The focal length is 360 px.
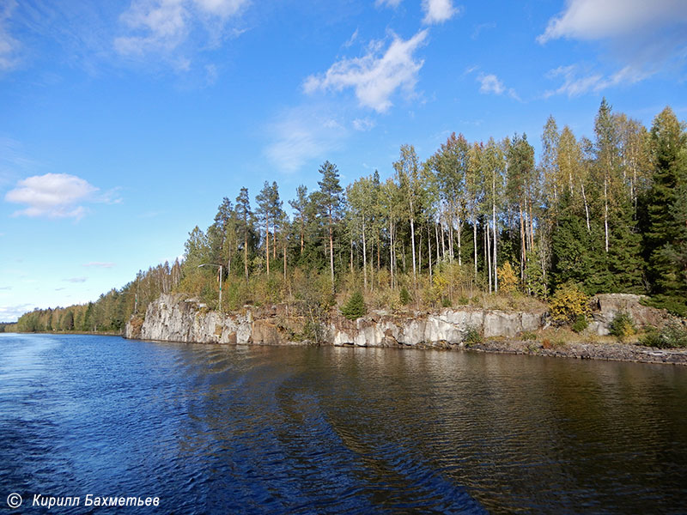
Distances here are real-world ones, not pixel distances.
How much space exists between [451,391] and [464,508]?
13.9 meters

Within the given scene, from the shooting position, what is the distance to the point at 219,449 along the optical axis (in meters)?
14.0

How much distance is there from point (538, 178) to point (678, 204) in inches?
720

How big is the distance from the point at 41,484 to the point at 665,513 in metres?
18.1

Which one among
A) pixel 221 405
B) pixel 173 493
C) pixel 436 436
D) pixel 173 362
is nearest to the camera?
pixel 173 493

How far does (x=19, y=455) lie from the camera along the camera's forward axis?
13859 millimetres

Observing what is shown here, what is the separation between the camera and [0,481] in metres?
11.7

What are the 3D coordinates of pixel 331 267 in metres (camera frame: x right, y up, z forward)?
(-2.31, -1.83, 67.12)

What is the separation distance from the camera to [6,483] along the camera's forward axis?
11539 mm

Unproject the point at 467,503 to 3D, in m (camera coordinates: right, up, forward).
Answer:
(3.42, -6.78, 9.98)

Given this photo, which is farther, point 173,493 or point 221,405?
point 221,405

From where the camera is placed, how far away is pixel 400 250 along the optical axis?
68312 millimetres

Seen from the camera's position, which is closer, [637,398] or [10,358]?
[637,398]

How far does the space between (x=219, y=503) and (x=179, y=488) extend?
1.73 meters

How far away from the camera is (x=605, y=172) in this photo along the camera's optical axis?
154 ft

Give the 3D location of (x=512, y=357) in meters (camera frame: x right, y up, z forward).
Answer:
(18.03, -10.69, 38.69)

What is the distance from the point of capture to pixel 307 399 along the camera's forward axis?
2153 cm

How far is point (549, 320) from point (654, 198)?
1839 cm

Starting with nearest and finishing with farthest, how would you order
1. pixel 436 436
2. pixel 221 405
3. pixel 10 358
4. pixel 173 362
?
pixel 436 436, pixel 221 405, pixel 173 362, pixel 10 358

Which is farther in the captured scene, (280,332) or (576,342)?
(280,332)

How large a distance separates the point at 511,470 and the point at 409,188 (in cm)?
5078

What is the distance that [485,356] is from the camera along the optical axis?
39.8 meters

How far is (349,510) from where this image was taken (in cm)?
970
